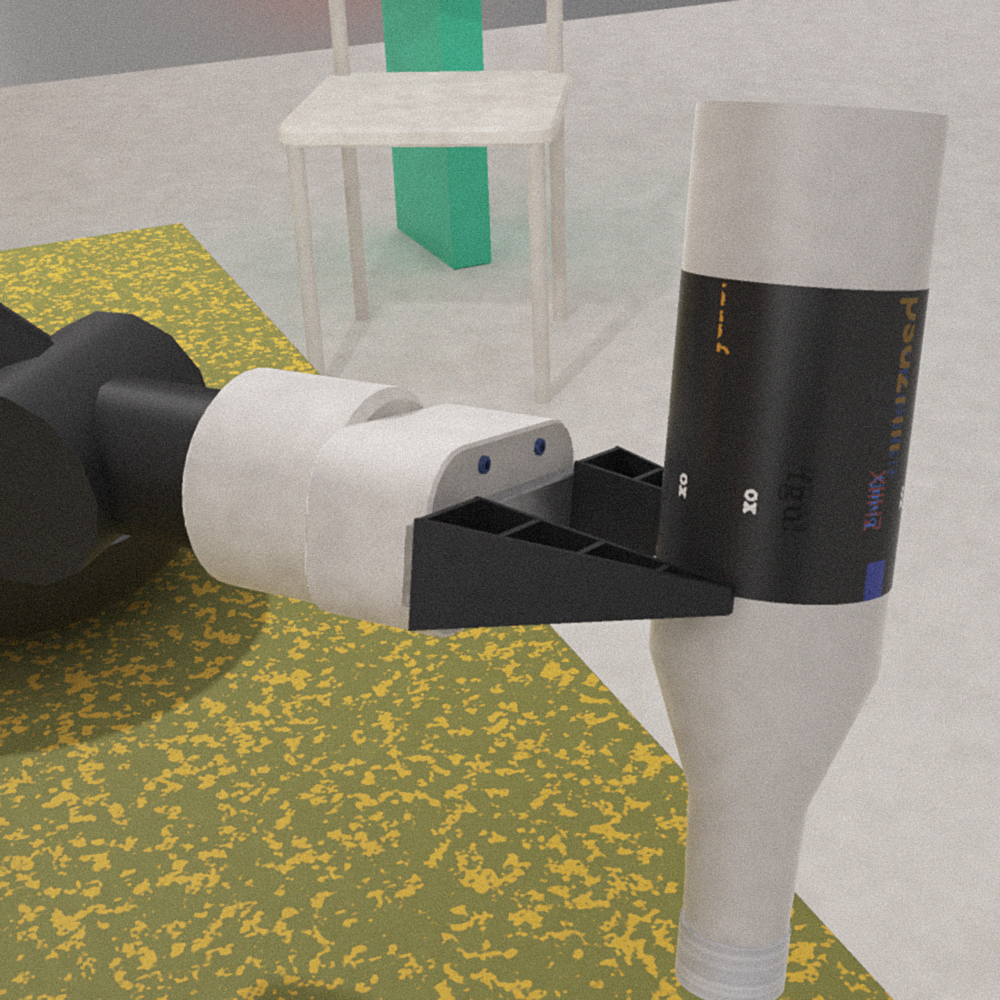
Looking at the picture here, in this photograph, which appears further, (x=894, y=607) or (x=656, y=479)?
(x=894, y=607)

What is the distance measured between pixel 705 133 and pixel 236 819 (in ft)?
1.109

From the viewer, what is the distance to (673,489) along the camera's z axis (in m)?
0.374

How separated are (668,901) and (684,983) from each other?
121 mm

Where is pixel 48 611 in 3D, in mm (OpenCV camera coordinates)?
(-196, 48, 654)

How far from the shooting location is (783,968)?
1.329 feet

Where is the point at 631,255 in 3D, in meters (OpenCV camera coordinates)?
(0.277, -0.514, 3.175)

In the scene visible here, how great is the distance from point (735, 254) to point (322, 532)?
130 millimetres

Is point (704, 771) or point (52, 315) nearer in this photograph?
point (704, 771)

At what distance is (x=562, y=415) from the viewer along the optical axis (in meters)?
2.461

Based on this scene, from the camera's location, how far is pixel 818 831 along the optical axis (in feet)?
5.016

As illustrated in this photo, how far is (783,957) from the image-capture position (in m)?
0.403

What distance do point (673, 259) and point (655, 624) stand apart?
2.825 m

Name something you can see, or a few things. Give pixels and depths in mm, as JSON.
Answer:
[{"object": "bottle", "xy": [785, 486], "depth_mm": 353}]

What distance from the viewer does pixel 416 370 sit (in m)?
2.654

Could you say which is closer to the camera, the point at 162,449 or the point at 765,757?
the point at 765,757

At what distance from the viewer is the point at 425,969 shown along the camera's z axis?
0.503 meters

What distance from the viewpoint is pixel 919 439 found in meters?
2.333
